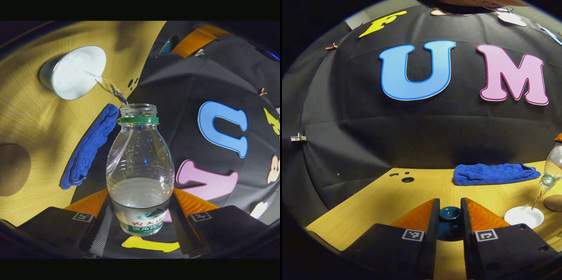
Compute the depth of the dark teal glazed teacup lid located at (449,215) in camera coordinates. Answer in cm. I'd say 10.4 cm.
For this image, determine the depth of the folded blue towel located at (494,173). Answer in cm. Around 44.0 cm.
Report the point-to-point distance between the folded blue towel located at (494,173) and the dark teal glazed teacup lid located at (449,215). Answer in cm. Around 44.0 cm, point to point.
i need the depth for point (490,116)
Answer in cm. 44.0 cm or so.
